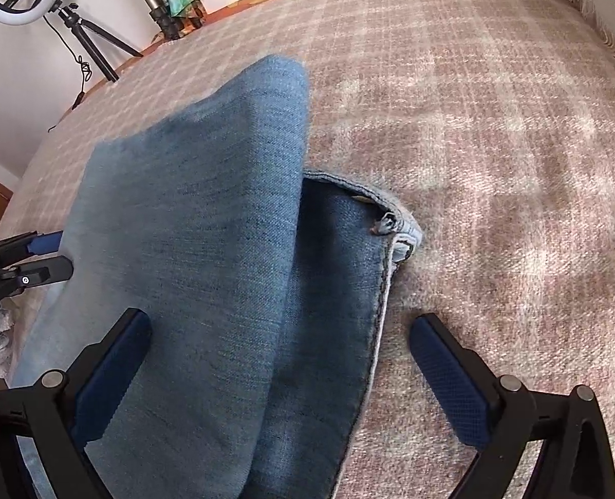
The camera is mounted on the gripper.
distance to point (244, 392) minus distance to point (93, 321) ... -5.4 centimeters
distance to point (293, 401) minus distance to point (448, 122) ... -4.6 centimeters
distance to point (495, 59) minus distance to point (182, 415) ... 5.7 centimeters
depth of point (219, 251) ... 9.8 centimeters
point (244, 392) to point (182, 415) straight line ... 2.9 centimeters
